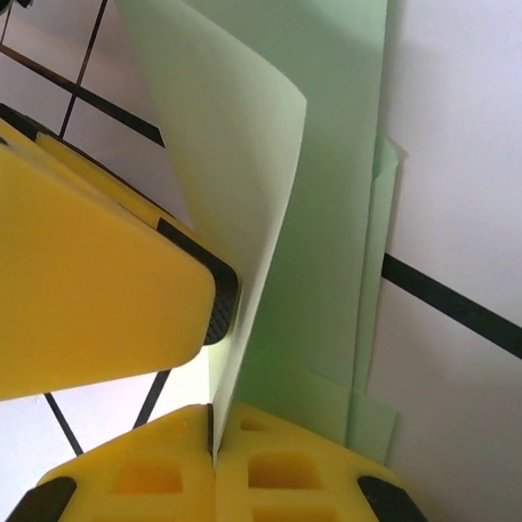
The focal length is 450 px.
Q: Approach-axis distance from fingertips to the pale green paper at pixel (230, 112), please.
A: 4.5 cm.
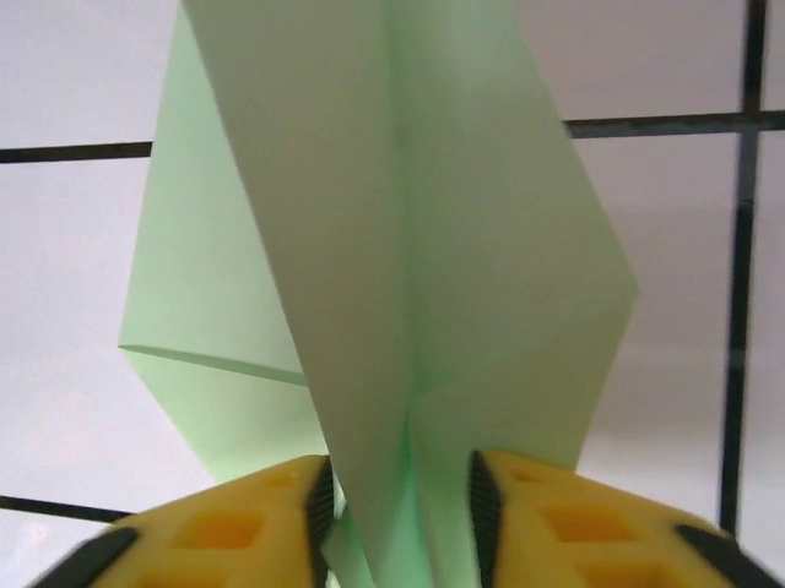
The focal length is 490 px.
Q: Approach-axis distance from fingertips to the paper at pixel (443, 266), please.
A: 2.9 cm.
